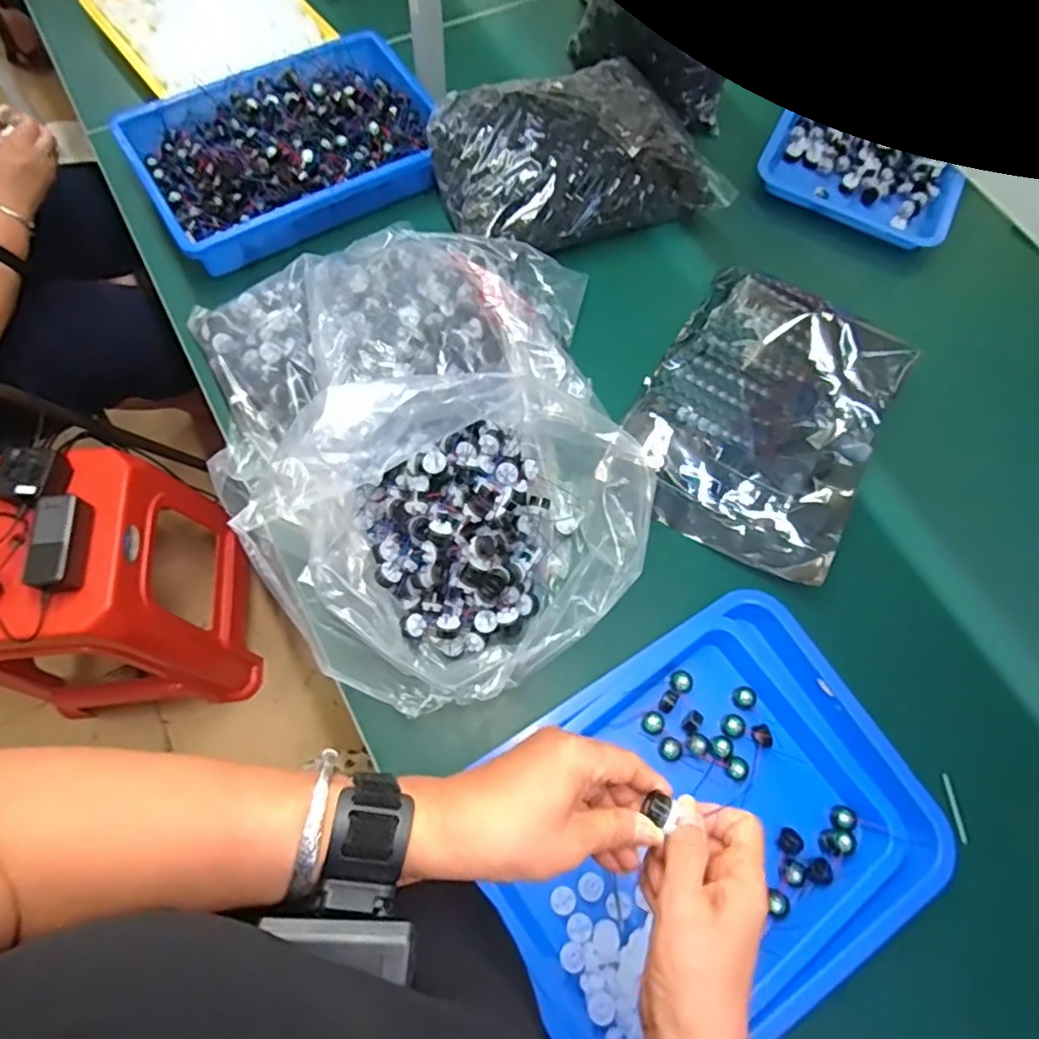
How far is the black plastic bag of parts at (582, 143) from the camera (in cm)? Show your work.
Endpoints: (437, 188), (685, 127)
True size ≈ 32.2 cm
Size in pixels = √((685 - 437)² + (188 - 127)²) = 255 px
Focal length ≈ 620 px
Depth = focal length · true size / size in pixels = 620 · 32.2 / 255 = 78.3 cm
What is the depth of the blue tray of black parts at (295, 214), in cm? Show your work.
Endpoints: (153, 204), (425, 91)
True size ≈ 38.3 cm
Size in pixels = √((425 - 153)² + (204 - 91)²) = 295 px
Depth = focal length · true size / size in pixels = 620 · 38.3 / 295 = 80.5 cm
